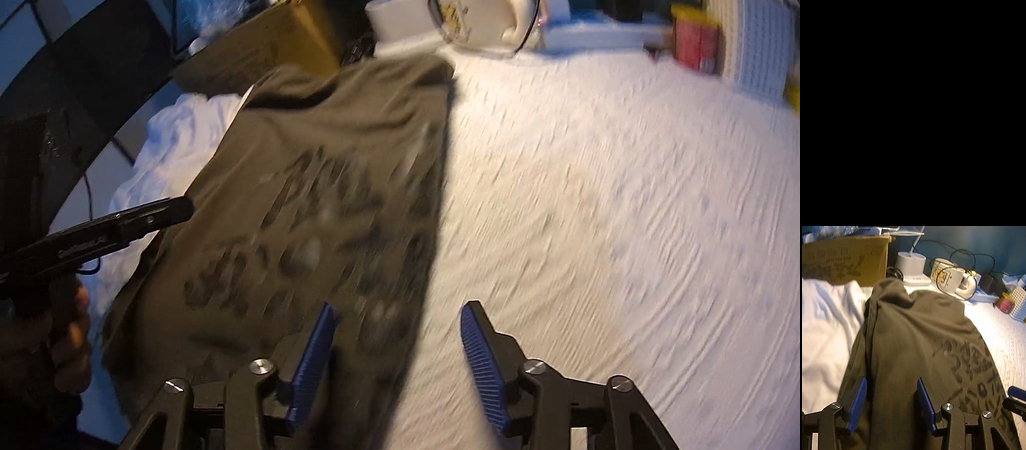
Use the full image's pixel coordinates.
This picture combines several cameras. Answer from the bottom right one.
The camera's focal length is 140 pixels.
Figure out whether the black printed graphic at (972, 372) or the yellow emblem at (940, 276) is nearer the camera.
the black printed graphic
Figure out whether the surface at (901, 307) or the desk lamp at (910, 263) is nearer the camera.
the surface at (901, 307)
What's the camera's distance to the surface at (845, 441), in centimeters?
Looks like 8.6cm.
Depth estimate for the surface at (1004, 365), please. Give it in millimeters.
Estimated at 239mm.
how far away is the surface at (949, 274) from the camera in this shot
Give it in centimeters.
Estimated at 33.8cm.
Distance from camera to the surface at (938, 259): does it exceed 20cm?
yes
